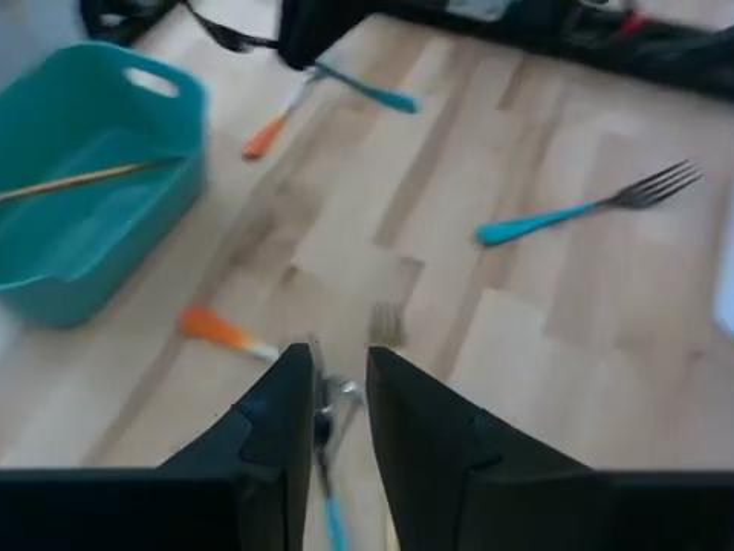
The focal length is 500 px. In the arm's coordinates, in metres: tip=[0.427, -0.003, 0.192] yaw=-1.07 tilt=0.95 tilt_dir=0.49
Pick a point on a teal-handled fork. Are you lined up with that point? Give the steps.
Teal-handled fork: pixel (662, 184)
Where the gripper would land if it went straight down: (313, 517)
Gap right in the image ≈ 0.284 m
Gap up in the image ≈ 0.236 m
Image right, in the arm's axes = (cos(yaw), sin(yaw)) = (cos(-1.07), sin(-1.07)) = (0.480, -0.877)
Image up, in the arm's axes = (-sin(yaw), cos(yaw)) = (0.877, 0.480)
Move = gap right × image right + gap up × image up = 0.284 × (0.480, -0.877) + 0.236 × (0.877, 0.480) = (0.343, -0.136) m
Target = tip + move = (0.427, -0.003) + (0.343, -0.136) = (0.770, -0.139) m
Distance to move = √(0.343² + (-0.136)²) = 0.369 m
Lined up (within 0.02 m)? 0.369 ≥ 0.02, so no
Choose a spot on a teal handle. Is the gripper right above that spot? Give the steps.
Teal handle: pixel (496, 231)
Where the gripper would land if it went straight down: (313, 517)
Gap right in the image ≈ 0.141 m
Gap up in the image ≈ 0.191 m
Image right, in the arm's axes = (cos(yaw), sin(yaw)) = (cos(-1.07), sin(-1.07)) = (0.480, -0.877)
Image up, in the arm's axes = (-sin(yaw), cos(yaw)) = (0.877, 0.480)
Move = gap right × image right + gap up × image up = 0.141 × (0.480, -0.877) + 0.191 × (0.877, 0.480) = (0.235, -0.032) m
Target = tip + move = (0.427, -0.003) + (0.235, -0.032) = (0.662, -0.035) m
Distance to move = √(0.235² + (-0.032)²) = 0.237 m
Lined up (within 0.02 m)? 0.237 ≥ 0.02, so no
